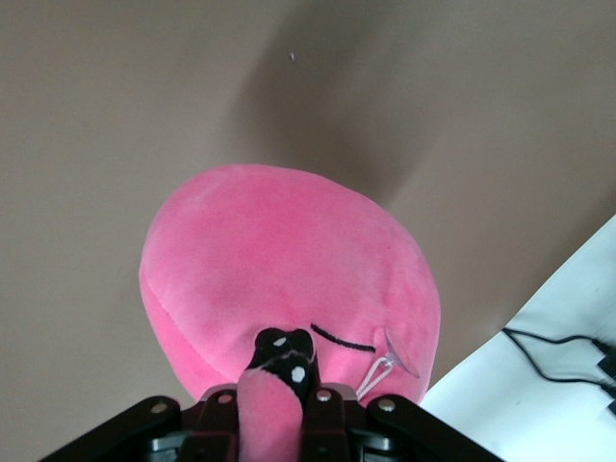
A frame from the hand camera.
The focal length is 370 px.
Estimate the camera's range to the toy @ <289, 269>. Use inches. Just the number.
7.6
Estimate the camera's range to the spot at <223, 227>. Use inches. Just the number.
8.3
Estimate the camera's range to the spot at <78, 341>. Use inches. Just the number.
20.6
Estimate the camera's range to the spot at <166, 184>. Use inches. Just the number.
17.6
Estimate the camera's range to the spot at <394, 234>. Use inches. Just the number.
9.1
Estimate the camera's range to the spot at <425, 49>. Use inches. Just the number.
15.6
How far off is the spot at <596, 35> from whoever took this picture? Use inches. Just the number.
15.4
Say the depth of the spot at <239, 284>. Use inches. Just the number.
7.4
